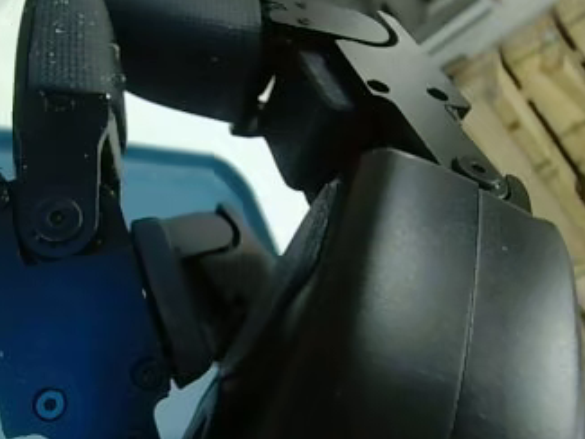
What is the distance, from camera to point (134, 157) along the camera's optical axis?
0.316 meters

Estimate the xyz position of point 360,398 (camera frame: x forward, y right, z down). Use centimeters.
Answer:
(5.5, 0.7, 1.8)

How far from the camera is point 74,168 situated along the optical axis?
7.1 centimetres

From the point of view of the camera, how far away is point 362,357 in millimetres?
57

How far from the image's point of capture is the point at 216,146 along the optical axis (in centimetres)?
38.0

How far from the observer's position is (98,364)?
6.7cm

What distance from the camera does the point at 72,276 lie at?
6.9 centimetres

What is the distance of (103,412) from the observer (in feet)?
0.215

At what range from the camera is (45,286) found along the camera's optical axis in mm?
68

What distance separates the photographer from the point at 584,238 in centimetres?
285.1
